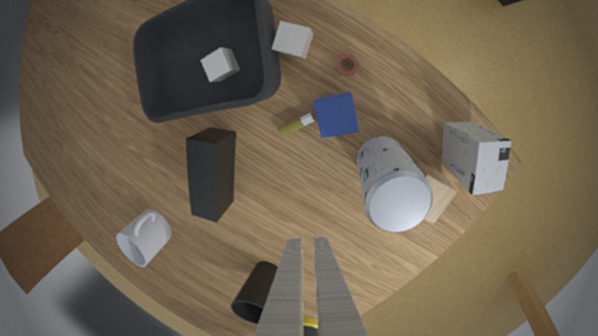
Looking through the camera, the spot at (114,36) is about 283 mm away.
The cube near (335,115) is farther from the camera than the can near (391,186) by 62 mm.
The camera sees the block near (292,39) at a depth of 227 mm.
